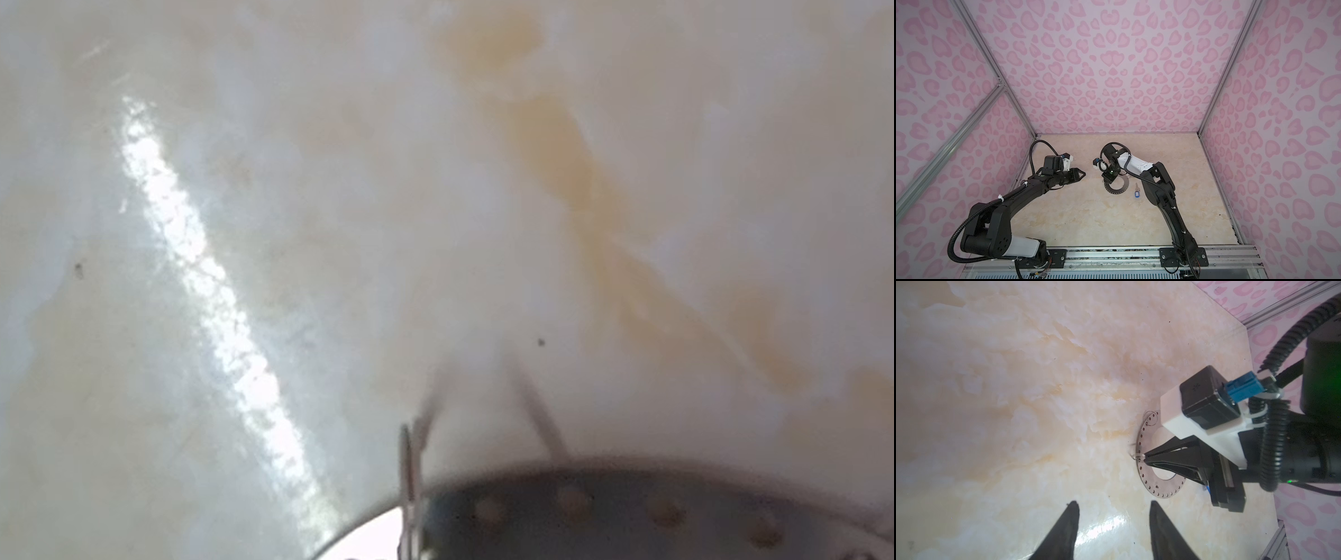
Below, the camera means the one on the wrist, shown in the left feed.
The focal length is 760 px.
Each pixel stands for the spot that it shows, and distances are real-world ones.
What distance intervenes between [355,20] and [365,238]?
0.096 ft

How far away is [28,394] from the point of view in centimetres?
12.7

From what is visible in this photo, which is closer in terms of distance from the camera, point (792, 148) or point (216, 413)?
point (792, 148)

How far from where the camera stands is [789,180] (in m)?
0.095

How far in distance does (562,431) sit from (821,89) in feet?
0.172

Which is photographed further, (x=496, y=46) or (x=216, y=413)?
(x=216, y=413)

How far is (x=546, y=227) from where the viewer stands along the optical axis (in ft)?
0.336

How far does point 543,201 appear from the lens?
4.01 inches

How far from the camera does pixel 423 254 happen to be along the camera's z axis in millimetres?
107

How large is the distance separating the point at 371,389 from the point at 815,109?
6.8 centimetres

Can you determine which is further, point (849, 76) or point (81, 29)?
point (81, 29)

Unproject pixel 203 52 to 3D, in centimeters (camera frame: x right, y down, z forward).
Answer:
(-3.7, -3.2, 10.8)

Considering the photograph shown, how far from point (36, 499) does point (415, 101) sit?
0.091 m

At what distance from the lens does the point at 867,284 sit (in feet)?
0.313

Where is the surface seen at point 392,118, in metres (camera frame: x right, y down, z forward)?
(-0.008, -0.021, 0.104)

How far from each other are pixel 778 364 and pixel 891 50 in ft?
0.125

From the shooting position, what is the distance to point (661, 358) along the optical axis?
10.3 centimetres

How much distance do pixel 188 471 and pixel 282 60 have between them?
0.205ft

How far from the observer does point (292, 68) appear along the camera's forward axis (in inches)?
4.15

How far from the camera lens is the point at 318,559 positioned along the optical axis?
0.391ft

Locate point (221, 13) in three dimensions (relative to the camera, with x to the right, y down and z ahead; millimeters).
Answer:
(-34, -37, 106)
